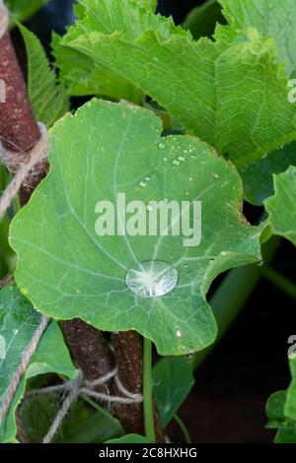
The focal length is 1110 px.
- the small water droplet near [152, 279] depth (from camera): 15.2 in
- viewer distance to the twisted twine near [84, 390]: 16.5 in
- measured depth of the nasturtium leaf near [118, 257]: 15.4 in
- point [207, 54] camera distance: 14.9 in
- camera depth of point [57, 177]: 15.1 in
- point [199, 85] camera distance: 15.6 in
